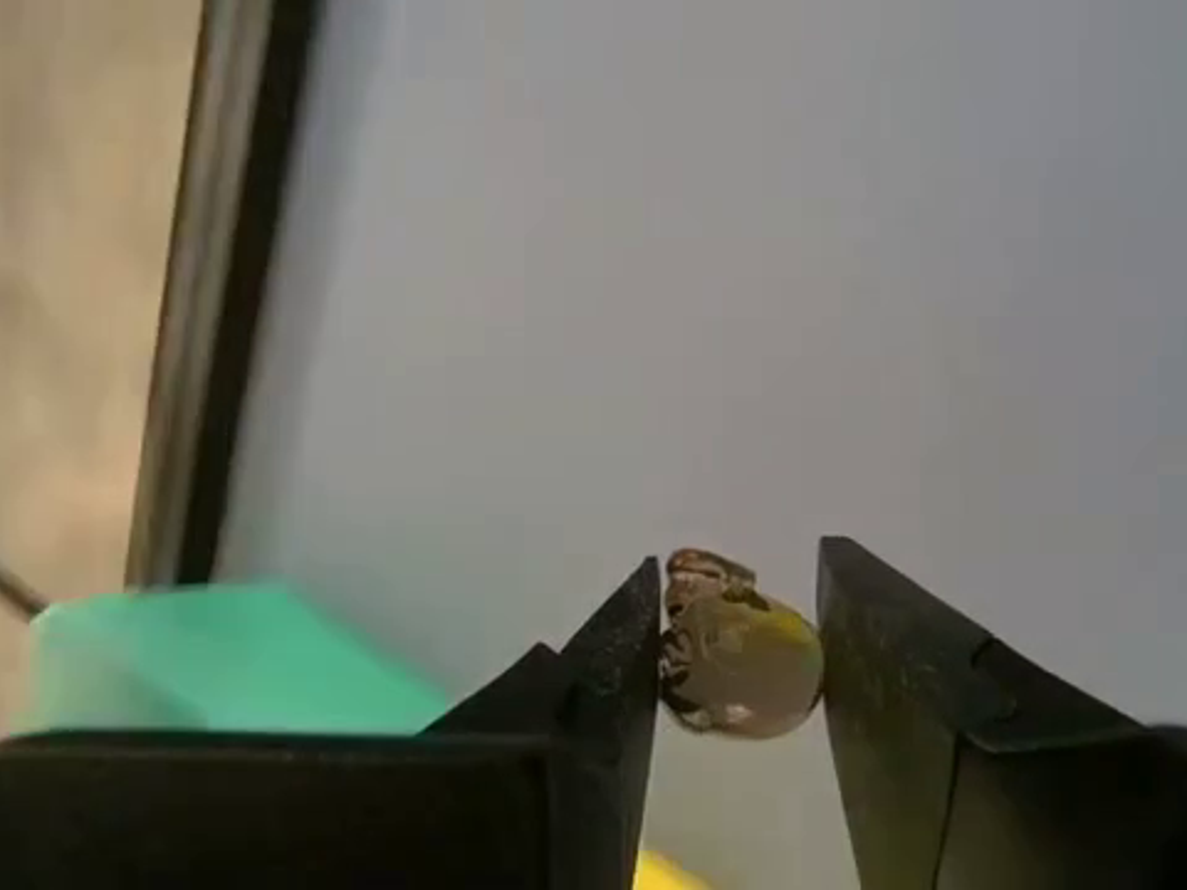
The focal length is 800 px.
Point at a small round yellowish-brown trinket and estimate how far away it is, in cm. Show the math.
Location: (735, 656)
Edges: (735, 738), (748, 570)
Span in pixels = √((748 − 735)² + (738 − 570)²) = 169 px
Actual span ≈ 2.0 cm
Distance = focal length × actual span / span in pixels = 800 × 2.0 / 169 = 9.5 cm
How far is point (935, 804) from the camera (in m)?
0.07
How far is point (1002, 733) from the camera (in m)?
0.06
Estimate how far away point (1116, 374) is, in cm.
16.6
